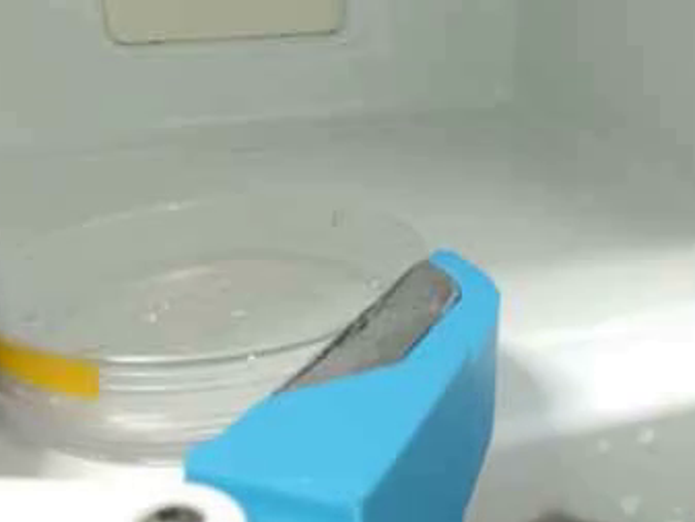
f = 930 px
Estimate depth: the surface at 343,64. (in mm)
385 mm
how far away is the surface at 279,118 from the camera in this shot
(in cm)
38.9 cm
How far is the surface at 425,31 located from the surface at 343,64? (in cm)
3.7 cm
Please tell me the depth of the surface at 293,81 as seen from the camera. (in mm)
385 mm
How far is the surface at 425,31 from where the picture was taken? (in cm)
38.3 cm
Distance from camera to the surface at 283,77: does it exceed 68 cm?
no
